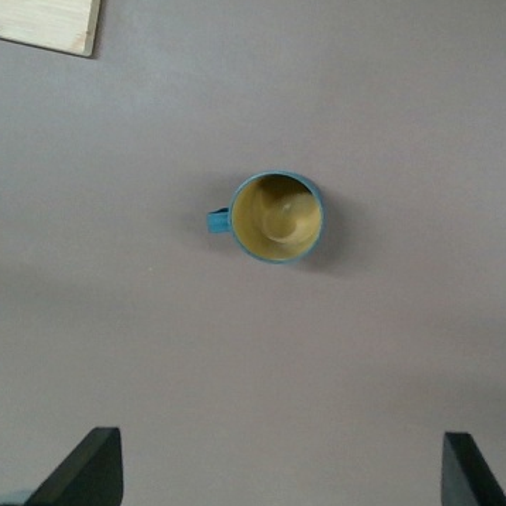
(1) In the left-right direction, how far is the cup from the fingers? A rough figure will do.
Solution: 4cm left, more or less.
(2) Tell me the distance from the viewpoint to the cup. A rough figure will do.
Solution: It's 57cm away.
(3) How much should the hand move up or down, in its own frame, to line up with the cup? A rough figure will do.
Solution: Moving 4cm up aligns it.
